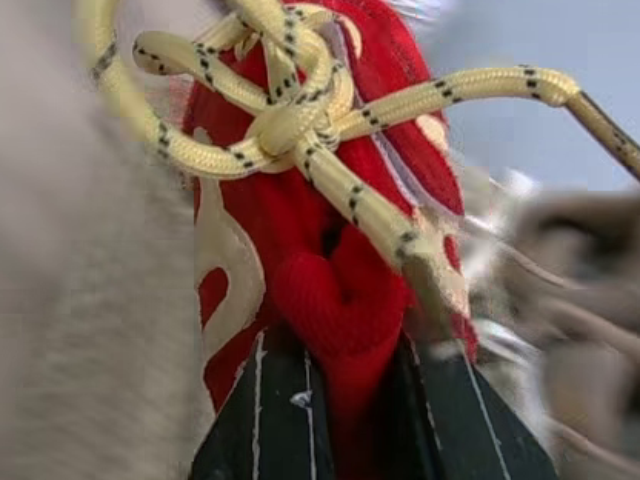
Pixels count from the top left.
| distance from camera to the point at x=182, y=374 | 12.6 inches |
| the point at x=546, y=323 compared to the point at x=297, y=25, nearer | the point at x=297, y=25 |
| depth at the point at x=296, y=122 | 3.0 inches |
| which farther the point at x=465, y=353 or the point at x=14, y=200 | the point at x=14, y=200 |
